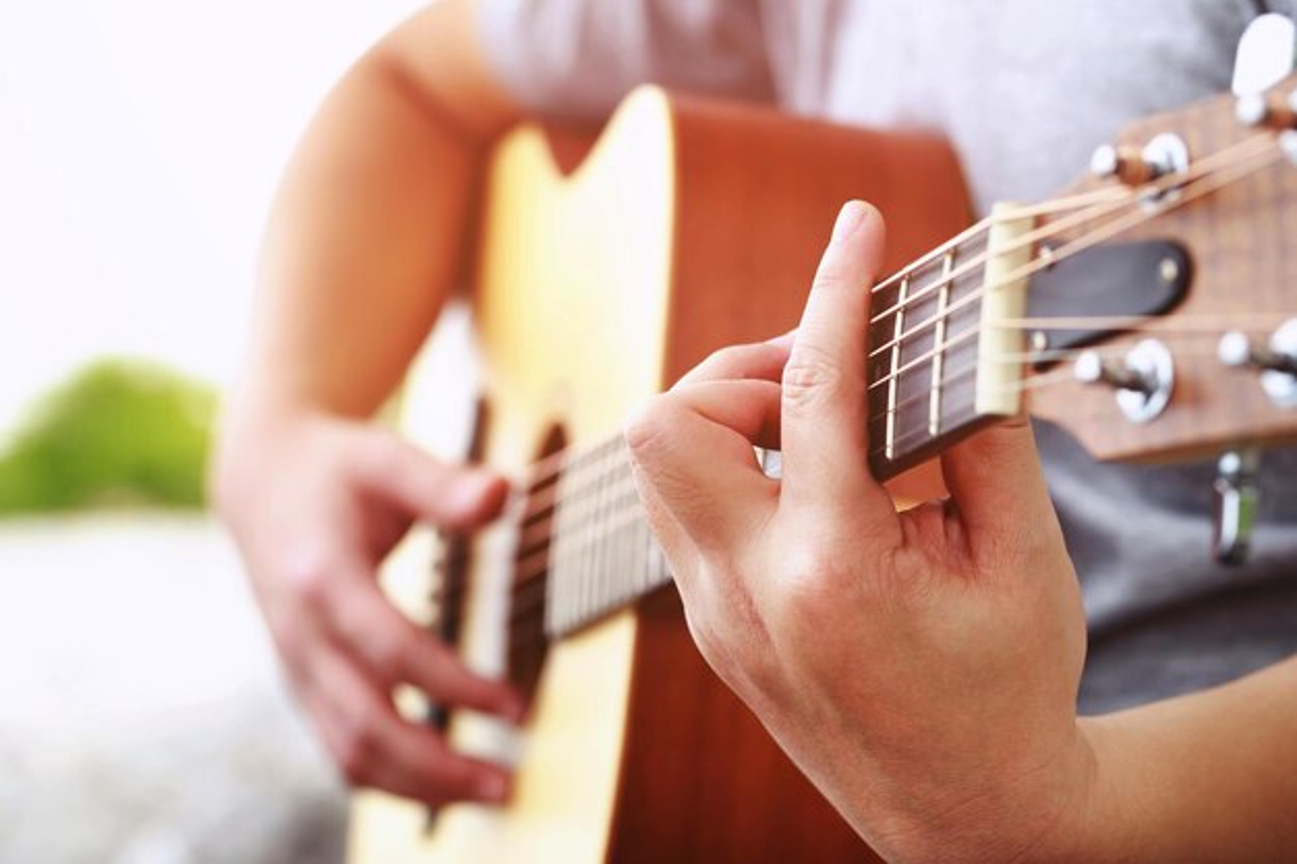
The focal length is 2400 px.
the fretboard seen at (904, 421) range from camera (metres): 0.91
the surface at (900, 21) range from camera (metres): 1.33
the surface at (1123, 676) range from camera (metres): 1.18
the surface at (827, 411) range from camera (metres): 0.91
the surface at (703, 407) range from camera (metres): 0.97
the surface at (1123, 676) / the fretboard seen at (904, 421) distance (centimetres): 32
